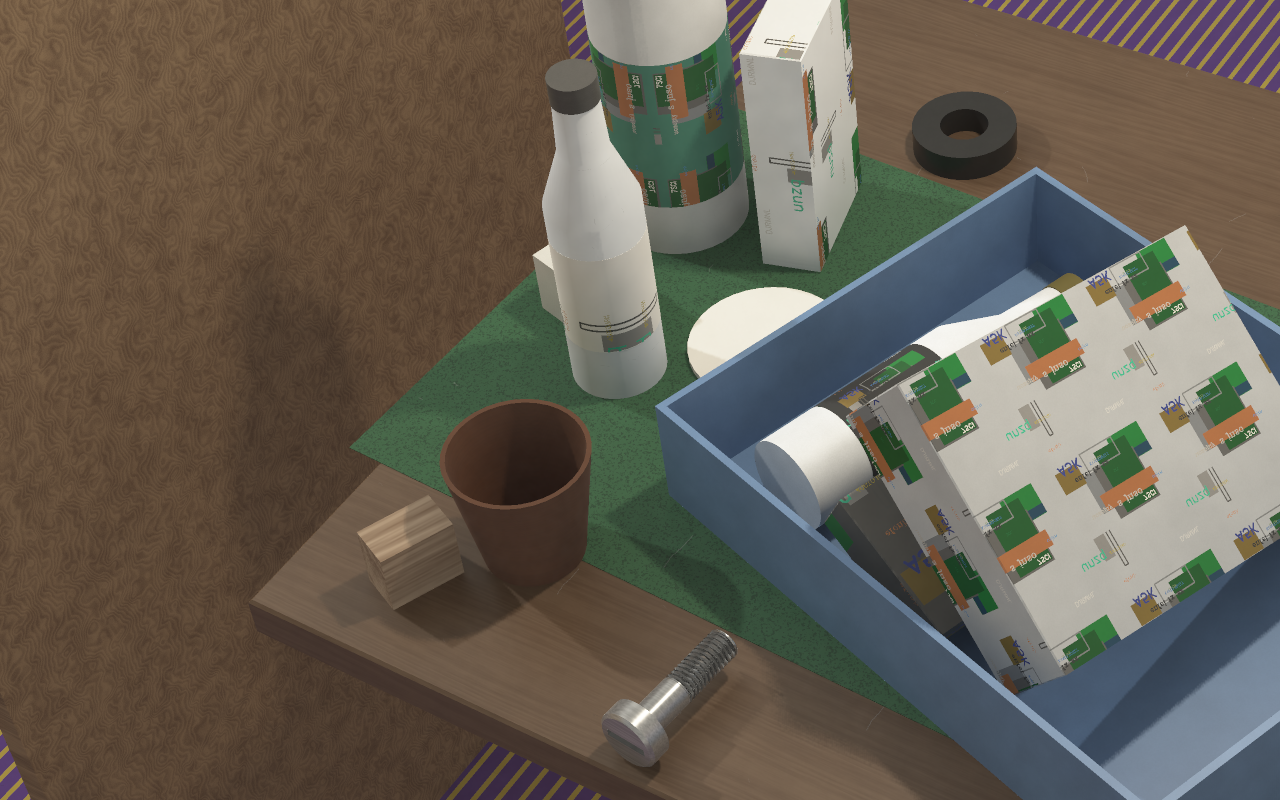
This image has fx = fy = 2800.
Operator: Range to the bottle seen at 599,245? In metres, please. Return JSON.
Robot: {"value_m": 1.65}
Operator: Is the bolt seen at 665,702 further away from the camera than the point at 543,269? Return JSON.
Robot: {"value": false}
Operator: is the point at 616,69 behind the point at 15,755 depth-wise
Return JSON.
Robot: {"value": false}
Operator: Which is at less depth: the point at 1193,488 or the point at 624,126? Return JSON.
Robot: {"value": "point at 1193,488"}
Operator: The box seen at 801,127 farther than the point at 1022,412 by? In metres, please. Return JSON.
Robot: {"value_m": 0.24}
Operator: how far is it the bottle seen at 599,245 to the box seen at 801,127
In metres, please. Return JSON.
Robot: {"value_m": 0.16}
